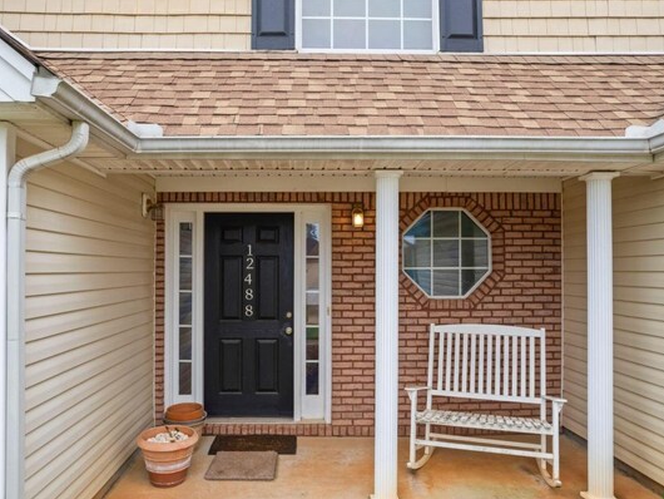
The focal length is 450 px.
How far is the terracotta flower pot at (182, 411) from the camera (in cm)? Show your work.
Endpoints: (163, 414), (205, 411)
Physical span ≈ 38.1 cm
Span in the image = √((205 - 163)² + (414 - 411)²) = 42 px
Distance = focal length × physical span / span in the image = 450 × 38.1 / 42 = 408.2 cm
